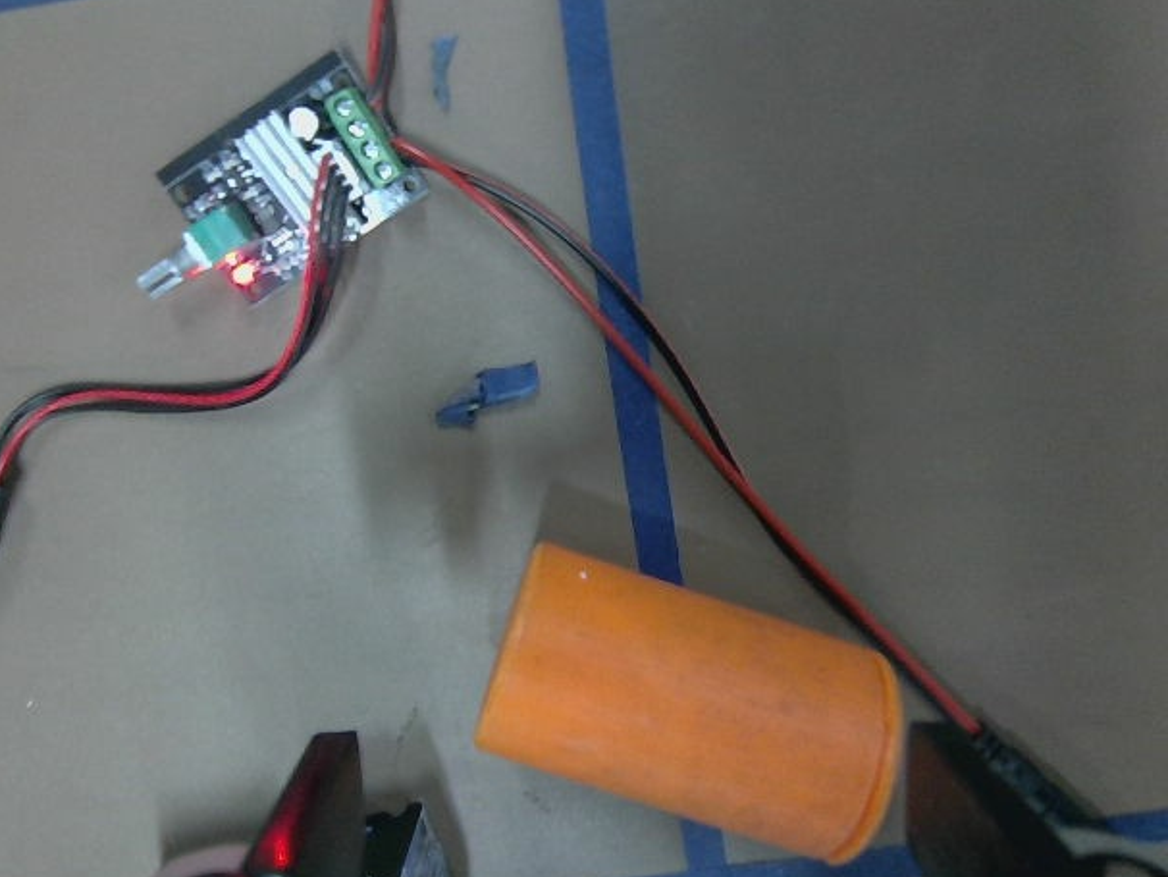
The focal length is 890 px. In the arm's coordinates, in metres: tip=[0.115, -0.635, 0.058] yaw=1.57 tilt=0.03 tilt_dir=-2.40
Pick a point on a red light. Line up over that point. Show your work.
Red light: pixel (245, 270)
Going straight down, the gripper lands at: (621, 706)
Gap right in the picture ≈ -0.083 m
Gap up in the picture ≈ 0.091 m
Picture right, in the arm's axes = (cos(yaw), sin(yaw)) = (cos(1.57), sin(1.57)) = (0.001, 1.000)
Picture up, in the arm's axes = (-sin(yaw), cos(yaw)) = (-1.000, 0.001)
Move = gap right × picture right + gap up × picture up = -0.083 × (0.001, 1.000) + 0.091 × (-1.000, 0.001) = (-0.091, -0.083) m
Goal = tip + move = (0.115, -0.635) + (-0.091, -0.083) = (0.024, -0.718) m
Length of the move = √((-0.091)² + (-0.083)²) = 0.123 m
Lined up before the move (within 0.02 m)? 0.123 ≥ 0.02, so no
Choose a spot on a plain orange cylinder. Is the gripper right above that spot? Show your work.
Plain orange cylinder: pixel (687, 702)
Going straight down, the gripper lands at: (621, 706)
Gap right in the picture ≈ 0.013 m
Gap up in the picture ≈ 0.000 m
Picture right, in the arm's axes = (cos(yaw), sin(yaw)) = (cos(1.57), sin(1.57)) = (0.001, 1.000)
Picture up, in the arm's axes = (-sin(yaw), cos(yaw)) = (-1.000, 0.001)
Move = gap right × picture right + gap up × picture up = 0.013 × (0.001, 1.000) + 0.000 × (-1.000, 0.001) = (0.000, 0.013) m
Goal = tip + move = (0.115, -0.635) + (0.000, 0.013) = (0.115, -0.622) m
Length of the move = √(0.000² + 0.013²) = 0.013 m
Lined up (within 0.02 m)? 0.013 < 0.02, so yes
